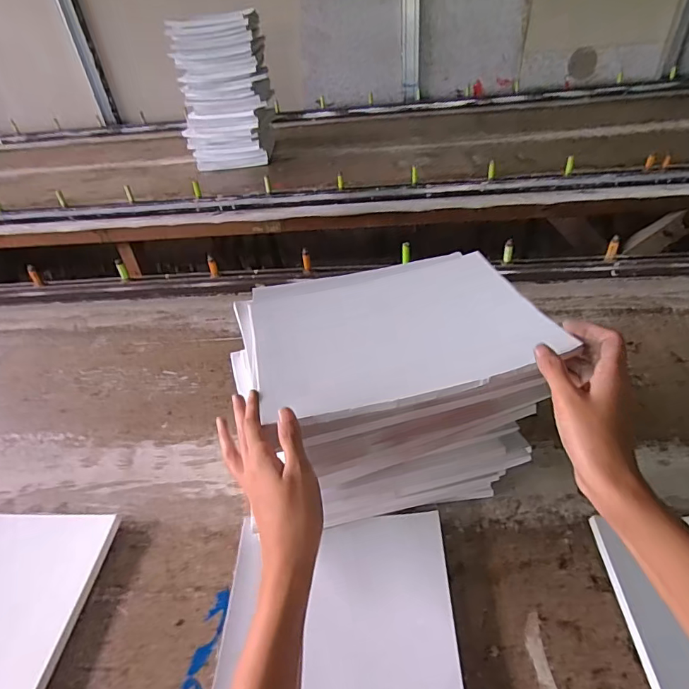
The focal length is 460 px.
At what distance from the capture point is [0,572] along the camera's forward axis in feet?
1.689

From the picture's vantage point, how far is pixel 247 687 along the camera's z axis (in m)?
0.275

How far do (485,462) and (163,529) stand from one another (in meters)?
0.381

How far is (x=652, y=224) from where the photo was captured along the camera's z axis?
119.5 centimetres

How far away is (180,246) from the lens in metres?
1.762

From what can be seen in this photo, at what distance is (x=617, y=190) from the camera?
1127 mm

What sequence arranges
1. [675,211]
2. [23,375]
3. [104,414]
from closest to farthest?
[104,414] → [23,375] → [675,211]

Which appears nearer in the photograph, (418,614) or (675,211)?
(418,614)

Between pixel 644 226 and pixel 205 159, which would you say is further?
pixel 205 159

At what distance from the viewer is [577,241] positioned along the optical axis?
3.936ft

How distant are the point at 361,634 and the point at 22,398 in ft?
2.122

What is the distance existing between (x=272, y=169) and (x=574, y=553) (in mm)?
1301

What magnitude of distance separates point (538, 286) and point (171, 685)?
0.783 meters

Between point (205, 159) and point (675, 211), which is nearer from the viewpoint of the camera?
point (675, 211)

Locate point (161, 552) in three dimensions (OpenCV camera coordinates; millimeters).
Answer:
(-208, 237, 528)

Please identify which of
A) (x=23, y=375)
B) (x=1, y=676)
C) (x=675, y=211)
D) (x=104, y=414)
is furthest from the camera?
(x=675, y=211)

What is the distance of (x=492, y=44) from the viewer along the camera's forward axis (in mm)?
1946

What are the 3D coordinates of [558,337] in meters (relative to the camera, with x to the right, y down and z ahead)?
(0.182, -0.006, 0.396)

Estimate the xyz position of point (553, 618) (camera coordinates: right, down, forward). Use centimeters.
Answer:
(20.1, 26.5, 44.8)

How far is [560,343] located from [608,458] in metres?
0.114

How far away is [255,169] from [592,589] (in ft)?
4.531

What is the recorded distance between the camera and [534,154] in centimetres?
133.9

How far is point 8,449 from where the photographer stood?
0.668m
